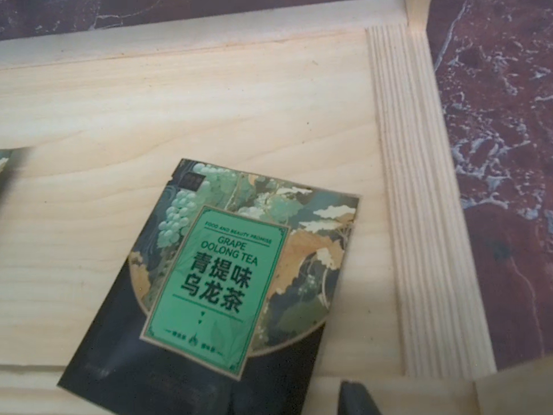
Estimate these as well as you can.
### Looking at this photo, what's the depth of the point at (302, 46)? In centimeters, please. Number only.
18.6

### What's the straight distance from the point at (295, 194) over to the point at (171, 365)? In centimeters, please. Number only.
7.1

### Depth to the point at (287, 68), please. In centimeters, please. Number only.
18.3

### Say the depth of the point at (313, 279). In centimeters, please. Number only.
13.5

### What is the Euclidean distance between the point at (287, 68) and the point at (48, 95)? In centimeters, please. Number only.
12.7

### What distance separates the point at (48, 95) from the camera? In centimeters, please. Number only.
20.2

